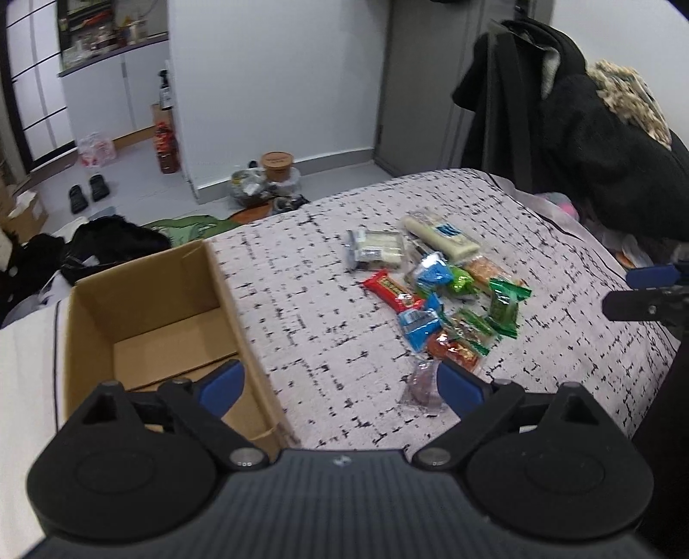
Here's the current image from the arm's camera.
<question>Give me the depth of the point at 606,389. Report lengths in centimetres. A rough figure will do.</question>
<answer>Approximately 28 cm</answer>
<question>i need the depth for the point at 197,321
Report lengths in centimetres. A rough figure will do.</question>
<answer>Approximately 33 cm</answer>
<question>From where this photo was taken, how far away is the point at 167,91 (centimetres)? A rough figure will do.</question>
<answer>Approximately 111 cm</answer>
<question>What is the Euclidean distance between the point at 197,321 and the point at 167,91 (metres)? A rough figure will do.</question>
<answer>Approximately 1.38 m</answer>
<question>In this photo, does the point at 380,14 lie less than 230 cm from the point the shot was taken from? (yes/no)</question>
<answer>Yes</answer>
